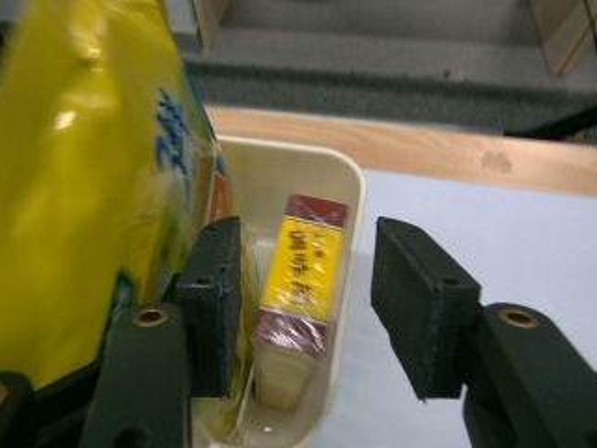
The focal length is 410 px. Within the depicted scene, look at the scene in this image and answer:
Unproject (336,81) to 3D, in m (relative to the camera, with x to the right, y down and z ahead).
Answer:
(0.122, -0.461, 1.319)

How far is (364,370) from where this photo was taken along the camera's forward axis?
0.786ft

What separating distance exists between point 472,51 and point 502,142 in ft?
3.983

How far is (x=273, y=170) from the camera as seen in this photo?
0.224m

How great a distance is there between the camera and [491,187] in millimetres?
311

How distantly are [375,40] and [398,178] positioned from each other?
1.285 metres

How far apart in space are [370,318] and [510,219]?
0.420 ft

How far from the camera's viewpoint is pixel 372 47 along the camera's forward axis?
1410 millimetres

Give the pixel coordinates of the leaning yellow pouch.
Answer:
(68, 187)

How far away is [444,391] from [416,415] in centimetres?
17.3

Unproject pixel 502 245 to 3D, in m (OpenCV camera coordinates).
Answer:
(0.139, 0.015, 0.285)

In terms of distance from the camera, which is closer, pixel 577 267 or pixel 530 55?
pixel 577 267

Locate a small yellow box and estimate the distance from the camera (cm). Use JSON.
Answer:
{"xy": [303, 280], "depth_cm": 15.7}

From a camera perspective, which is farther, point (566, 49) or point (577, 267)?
point (566, 49)

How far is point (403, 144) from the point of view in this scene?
0.363 m

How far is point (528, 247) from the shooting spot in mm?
284

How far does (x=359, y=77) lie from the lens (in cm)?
132.7

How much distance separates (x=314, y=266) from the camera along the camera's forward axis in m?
0.161

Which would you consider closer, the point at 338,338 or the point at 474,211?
the point at 338,338
